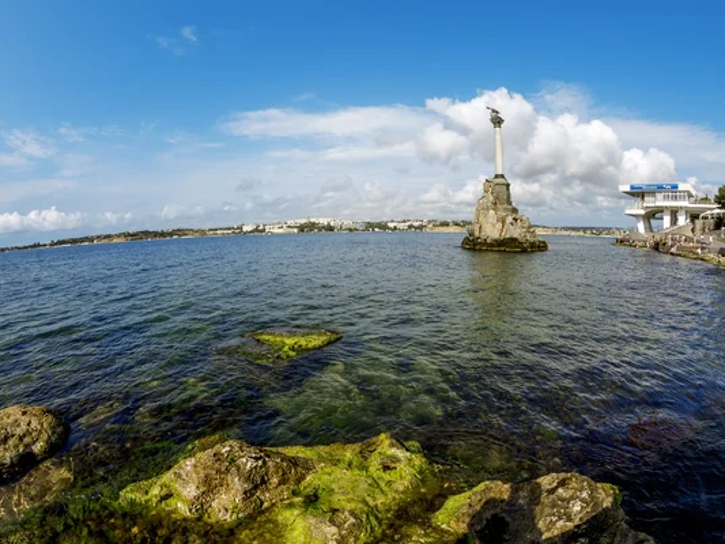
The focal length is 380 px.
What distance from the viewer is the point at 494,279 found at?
137 feet

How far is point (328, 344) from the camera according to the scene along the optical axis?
62.9 ft

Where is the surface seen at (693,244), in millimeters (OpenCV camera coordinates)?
(59215, -4918, 68050)

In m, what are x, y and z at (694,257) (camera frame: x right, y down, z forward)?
(50.70, -2.11, 58.03)

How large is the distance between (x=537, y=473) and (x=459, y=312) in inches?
694

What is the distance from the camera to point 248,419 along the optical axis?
11.9 m

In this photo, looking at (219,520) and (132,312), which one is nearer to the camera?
(219,520)

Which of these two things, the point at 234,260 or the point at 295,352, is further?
the point at 234,260

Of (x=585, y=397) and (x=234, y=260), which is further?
(x=234, y=260)

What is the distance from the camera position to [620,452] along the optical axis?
984cm

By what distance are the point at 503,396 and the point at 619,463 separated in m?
4.06

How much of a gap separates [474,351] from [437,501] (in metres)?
10.8

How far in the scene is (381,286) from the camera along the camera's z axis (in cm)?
3875

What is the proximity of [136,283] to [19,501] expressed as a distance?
42416mm

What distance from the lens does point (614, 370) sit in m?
15.4

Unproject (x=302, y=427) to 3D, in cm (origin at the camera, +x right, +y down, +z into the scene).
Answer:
(-179, 466, 1135)

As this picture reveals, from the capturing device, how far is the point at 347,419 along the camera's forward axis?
11831mm

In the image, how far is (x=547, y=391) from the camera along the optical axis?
1352cm

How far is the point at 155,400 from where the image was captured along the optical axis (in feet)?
44.1

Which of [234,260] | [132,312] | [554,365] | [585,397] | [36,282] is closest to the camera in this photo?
[585,397]

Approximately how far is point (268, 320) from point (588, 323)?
19.9 meters

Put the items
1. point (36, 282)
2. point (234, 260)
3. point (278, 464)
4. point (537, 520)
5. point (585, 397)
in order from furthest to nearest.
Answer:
point (234, 260) → point (36, 282) → point (585, 397) → point (278, 464) → point (537, 520)

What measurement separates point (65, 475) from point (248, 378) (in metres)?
6.38
